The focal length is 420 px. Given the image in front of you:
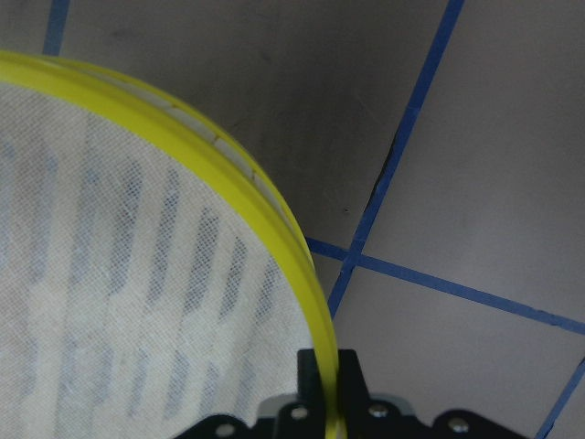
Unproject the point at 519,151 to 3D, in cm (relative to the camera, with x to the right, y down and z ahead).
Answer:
(16.2, -4.8, 30.8)

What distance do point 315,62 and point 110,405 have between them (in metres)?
0.23

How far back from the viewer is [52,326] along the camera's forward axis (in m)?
0.16

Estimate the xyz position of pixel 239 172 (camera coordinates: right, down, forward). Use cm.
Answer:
(-1.7, -1.3, 12.1)

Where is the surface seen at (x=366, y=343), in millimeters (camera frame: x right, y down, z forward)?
(55, 103, 344)

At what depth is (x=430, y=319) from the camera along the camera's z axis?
1.123ft

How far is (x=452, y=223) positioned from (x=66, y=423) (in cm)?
27.1

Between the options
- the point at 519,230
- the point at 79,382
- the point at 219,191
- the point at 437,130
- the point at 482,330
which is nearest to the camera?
the point at 219,191

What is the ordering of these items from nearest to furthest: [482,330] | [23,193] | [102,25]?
[23,193] < [102,25] < [482,330]

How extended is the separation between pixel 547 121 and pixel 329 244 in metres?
0.18

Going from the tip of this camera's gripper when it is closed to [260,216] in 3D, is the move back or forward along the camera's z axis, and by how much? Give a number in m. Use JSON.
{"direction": "back", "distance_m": 0.039}

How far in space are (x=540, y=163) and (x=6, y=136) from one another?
0.33 m

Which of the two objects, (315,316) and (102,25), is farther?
(102,25)

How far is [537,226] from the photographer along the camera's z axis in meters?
0.33

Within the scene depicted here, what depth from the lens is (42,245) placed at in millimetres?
149

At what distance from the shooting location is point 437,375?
14.10 inches

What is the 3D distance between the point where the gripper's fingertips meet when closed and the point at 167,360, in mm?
61

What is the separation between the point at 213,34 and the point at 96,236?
17.5cm

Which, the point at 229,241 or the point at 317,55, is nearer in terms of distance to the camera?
the point at 229,241

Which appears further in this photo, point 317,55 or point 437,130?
point 437,130

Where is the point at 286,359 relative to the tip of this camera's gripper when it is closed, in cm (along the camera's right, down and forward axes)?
(-1.5, -0.5, 0.2)

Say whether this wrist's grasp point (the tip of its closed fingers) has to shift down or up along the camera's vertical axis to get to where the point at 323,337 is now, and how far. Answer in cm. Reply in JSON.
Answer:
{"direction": "up", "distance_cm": 2.2}

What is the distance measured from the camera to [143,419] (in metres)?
0.17

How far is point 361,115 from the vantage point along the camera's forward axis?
292mm

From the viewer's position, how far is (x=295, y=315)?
154 mm

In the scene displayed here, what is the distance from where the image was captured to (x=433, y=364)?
35.5cm

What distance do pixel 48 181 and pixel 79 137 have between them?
0.02 metres
